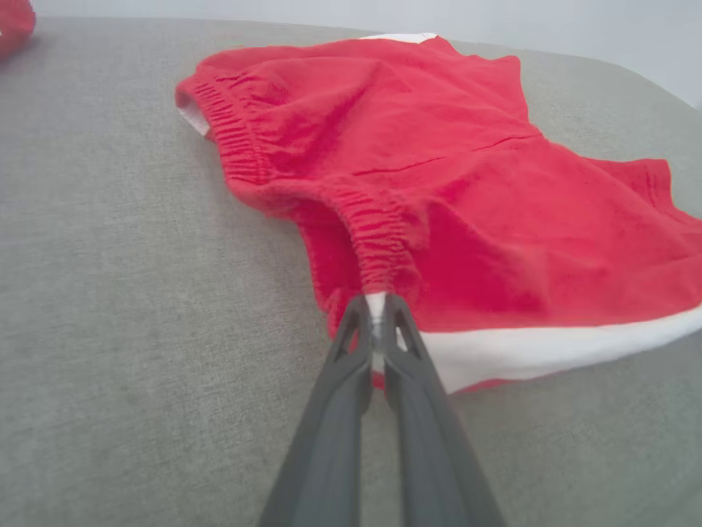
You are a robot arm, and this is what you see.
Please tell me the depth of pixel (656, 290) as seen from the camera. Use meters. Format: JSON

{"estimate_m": 0.189}

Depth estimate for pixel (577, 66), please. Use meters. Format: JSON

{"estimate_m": 0.480}

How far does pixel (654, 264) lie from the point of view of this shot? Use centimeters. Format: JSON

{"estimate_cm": 20.4}

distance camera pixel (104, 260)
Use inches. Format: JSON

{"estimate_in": 6.2}

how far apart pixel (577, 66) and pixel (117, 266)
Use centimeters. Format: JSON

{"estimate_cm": 59.7}

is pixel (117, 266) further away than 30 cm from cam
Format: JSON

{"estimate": false}

